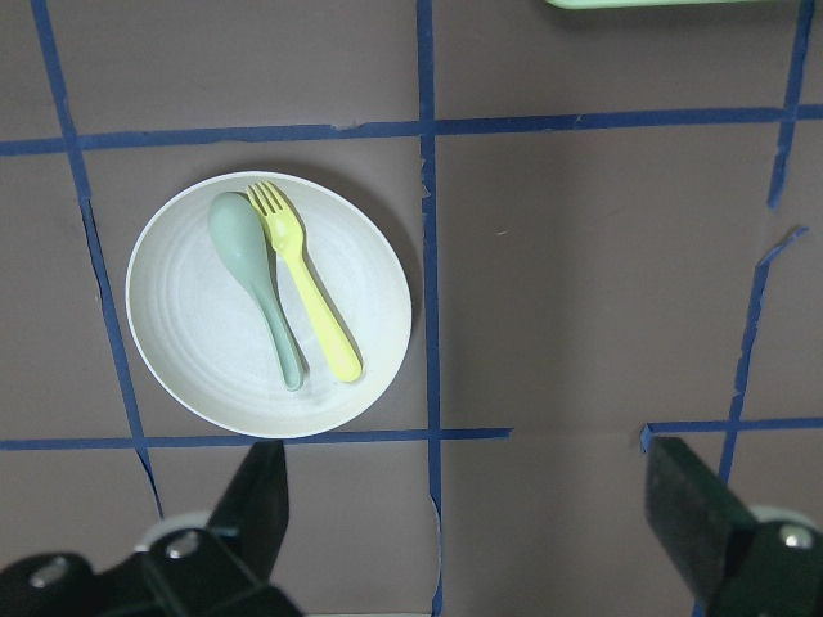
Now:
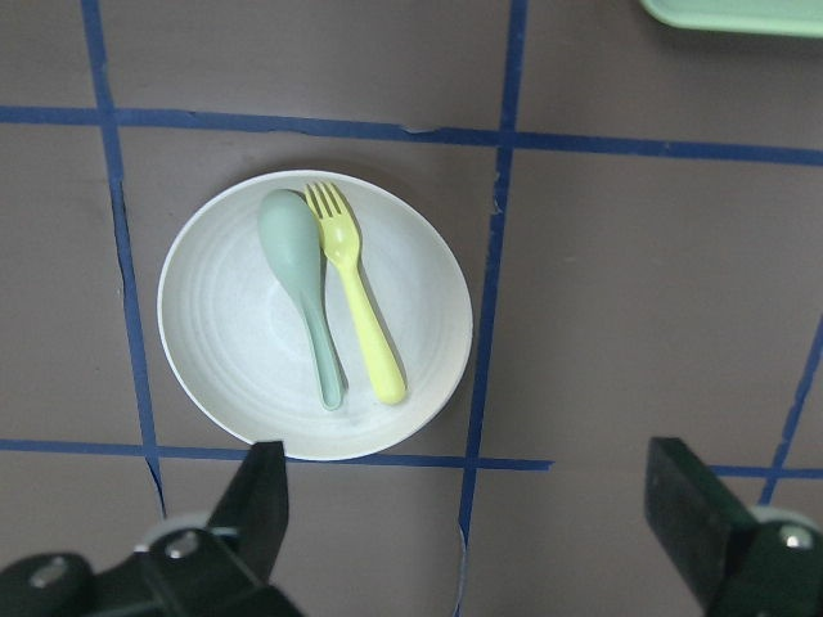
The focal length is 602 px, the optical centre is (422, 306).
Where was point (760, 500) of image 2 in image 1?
[721, 455]
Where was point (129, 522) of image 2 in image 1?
[128, 511]
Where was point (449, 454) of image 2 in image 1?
[412, 427]
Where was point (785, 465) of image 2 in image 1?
[742, 417]
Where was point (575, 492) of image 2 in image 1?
[538, 458]
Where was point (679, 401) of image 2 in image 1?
[625, 362]
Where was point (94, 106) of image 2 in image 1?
[60, 135]
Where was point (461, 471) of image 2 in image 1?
[425, 443]
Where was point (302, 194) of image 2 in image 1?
[246, 195]
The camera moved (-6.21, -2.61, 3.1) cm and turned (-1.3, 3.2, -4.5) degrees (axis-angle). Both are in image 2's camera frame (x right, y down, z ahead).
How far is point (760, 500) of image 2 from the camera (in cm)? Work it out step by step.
In image 1: (721, 455)
Lens distortion: small
With the camera's turn undone = (721, 455) rotated by (1.3, -3.2, 4.5) degrees = (667, 458)
Parallax in x = 667 - 760 = -93 px
Pixels from centre = 667 - 422 = 245 px
Depth = (focal length * move right - pixels from centre * move ahead) / parallax = (602 * (-6.21) - 245 * 3.1) / (-93) = (-3738.42 - 759.5) / (-93) = -4497.92 / (-93) = 48.4 cm
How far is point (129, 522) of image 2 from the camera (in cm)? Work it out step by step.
In image 1: (128, 511)
Lens distortion: small
With the camera's turn undone = (128, 511) rotated by (1.3, -3.2, 4.5) degrees = (72, 476)
Parallax in x = 72 - 129 = -57 px
Pixels from centre = 72 - 422 = -350 px
Depth = (focal length * move right - pixels from centre * move ahead) / parallax = (602 * (-6.21) - (-350) * 3.1) / (-57) = (-3738.42 - (-1085)) / (-57) = -2653.42 / (-57) = 46.6 cm
